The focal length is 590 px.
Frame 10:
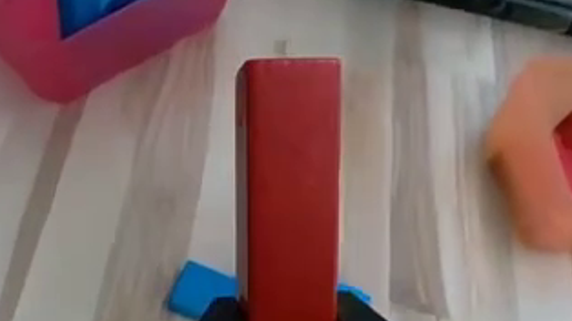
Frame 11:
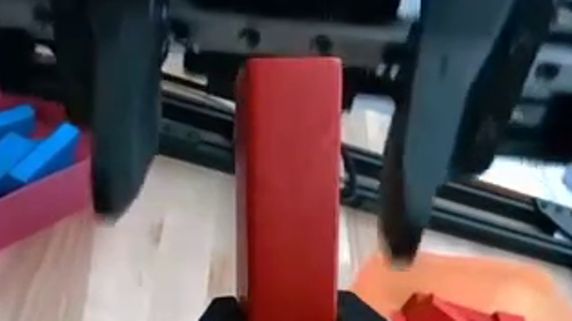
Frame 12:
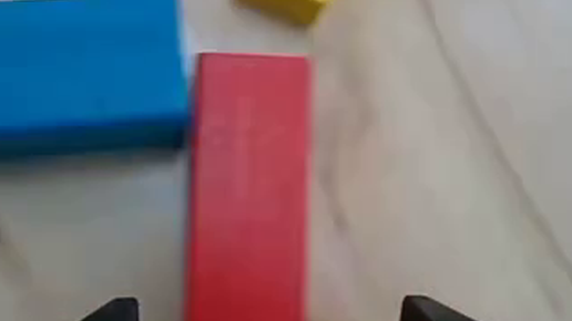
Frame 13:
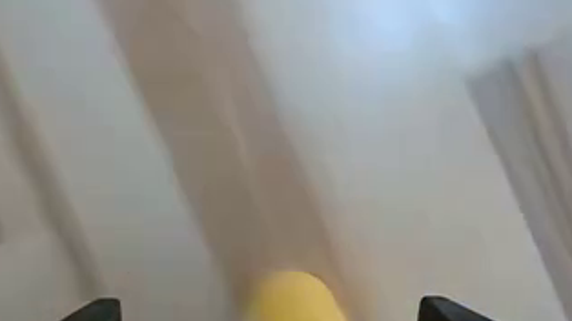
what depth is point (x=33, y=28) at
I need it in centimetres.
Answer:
I'd estimate 17.9 cm.
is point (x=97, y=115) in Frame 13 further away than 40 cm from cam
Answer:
no
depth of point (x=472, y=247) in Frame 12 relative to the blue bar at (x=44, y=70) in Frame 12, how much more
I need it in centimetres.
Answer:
By about 4.1 cm.
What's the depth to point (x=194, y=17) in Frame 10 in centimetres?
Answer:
44.1 cm from the camera.
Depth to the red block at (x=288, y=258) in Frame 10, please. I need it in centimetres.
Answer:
8.9 cm, roughly.
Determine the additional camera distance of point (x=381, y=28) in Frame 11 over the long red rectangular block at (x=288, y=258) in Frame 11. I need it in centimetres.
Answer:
8.2 cm more distance.
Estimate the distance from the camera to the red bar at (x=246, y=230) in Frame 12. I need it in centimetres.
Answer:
14.0 cm, roughly.
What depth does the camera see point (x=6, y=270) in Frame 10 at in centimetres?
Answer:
About 32.3 cm.
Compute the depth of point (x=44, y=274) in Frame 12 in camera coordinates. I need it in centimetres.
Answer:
Looks like 14.4 cm.
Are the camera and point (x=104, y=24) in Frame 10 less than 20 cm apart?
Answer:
no
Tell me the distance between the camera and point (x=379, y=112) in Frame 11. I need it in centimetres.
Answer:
Roughly 76.0 cm from the viewpoint.
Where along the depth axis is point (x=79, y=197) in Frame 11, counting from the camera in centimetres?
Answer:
44.7 cm from the camera.
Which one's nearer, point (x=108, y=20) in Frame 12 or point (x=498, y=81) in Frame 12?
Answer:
Point (x=108, y=20) in Frame 12 is closer to the camera.
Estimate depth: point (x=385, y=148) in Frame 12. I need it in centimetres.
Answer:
Roughly 16.6 cm.
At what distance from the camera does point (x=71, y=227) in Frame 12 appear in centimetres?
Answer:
It's 14.7 cm away.
